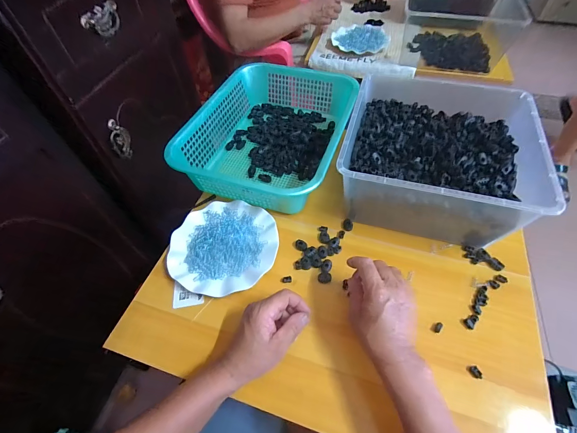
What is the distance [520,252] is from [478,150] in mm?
186

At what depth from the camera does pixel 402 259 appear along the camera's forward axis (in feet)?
1.659

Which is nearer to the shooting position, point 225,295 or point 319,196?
point 225,295

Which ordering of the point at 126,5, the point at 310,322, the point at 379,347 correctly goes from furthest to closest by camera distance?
1. the point at 126,5
2. the point at 310,322
3. the point at 379,347

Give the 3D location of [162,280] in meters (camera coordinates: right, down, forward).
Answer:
(-0.211, 0.106, 0.492)

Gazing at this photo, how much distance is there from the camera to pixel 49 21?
1.467ft

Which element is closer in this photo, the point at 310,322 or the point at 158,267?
the point at 310,322

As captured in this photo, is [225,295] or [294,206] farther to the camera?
[294,206]

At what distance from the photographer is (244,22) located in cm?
91.0

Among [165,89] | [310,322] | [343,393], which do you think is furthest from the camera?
[165,89]

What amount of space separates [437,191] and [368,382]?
10.74 inches

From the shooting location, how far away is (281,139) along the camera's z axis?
0.673 m

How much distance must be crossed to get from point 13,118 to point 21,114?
0.017 meters

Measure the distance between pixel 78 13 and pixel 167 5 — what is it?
10.02 inches

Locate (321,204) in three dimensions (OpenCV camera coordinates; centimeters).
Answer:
(6.6, -2.3, 59.2)

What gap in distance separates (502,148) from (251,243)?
461 mm

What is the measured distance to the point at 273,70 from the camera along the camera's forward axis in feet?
2.398

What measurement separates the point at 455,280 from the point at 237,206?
39.5 cm

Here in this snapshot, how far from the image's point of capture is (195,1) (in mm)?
984

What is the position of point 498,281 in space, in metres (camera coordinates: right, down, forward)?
(0.332, 0.103, 0.465)

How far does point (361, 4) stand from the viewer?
1115 mm

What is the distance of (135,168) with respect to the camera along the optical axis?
0.693 m

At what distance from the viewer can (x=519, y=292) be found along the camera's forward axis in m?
0.449
